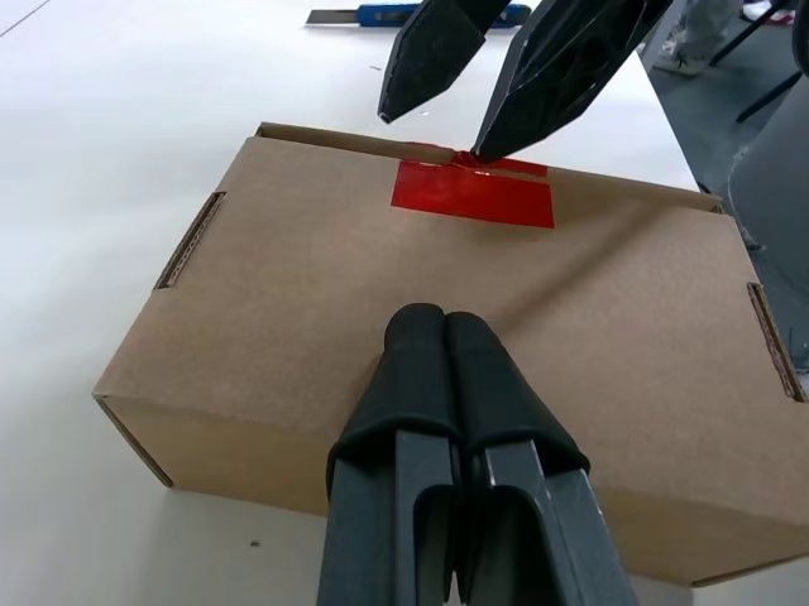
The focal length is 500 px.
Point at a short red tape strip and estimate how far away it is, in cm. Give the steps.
Location: (453, 190)
Edges: (397, 179), (550, 196)
Size in the image = sqrt((550 - 397)**2 + (196 - 179)**2) = 154 px
True size ~ 4.4 cm
Distance = focal length * true size / size in the image = 500 * 4.4 / 154 = 14.3 cm
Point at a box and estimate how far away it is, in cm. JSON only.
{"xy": [625, 306], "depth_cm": 11.8}
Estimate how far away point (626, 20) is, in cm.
11.4
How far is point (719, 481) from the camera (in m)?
0.092
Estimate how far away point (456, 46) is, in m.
0.153
